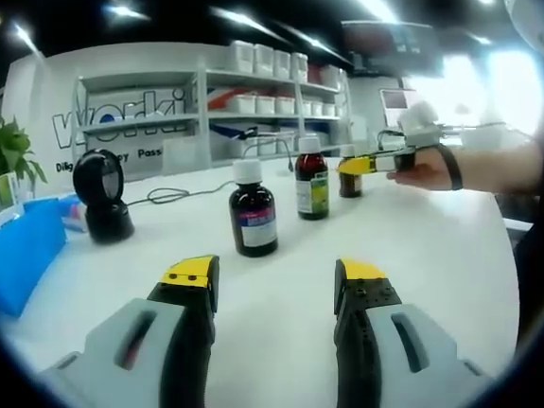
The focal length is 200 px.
length (the dark brown medicine bottle at column 311, row 166) = 0.125 m
closer: the dark brown medicine bottle at column 311, row 166 or the smaller dark bottle at column 252, row 200 = the smaller dark bottle
dist the smaller dark bottle at column 252, row 200 to the dark brown medicine bottle at column 311, row 166 = 0.115 m
longest side of the smaller dark bottle at column 252, row 200 = 0.106 m
